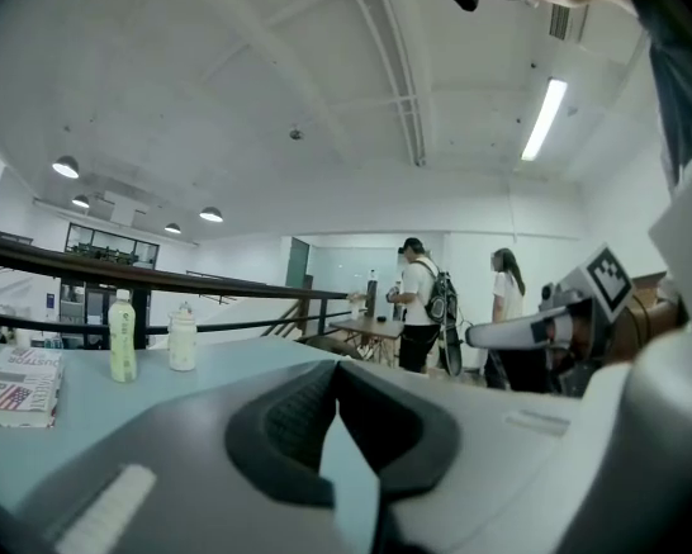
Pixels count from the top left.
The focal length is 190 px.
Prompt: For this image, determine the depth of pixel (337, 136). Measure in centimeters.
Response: 275.8 cm

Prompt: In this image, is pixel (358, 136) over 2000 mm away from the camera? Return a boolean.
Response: true

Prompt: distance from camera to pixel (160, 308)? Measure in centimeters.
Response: 509.1 cm

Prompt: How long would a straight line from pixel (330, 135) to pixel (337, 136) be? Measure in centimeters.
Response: 14.8 cm

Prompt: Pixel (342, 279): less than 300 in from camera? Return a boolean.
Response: true

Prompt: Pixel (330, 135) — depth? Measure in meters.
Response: 2.680 m

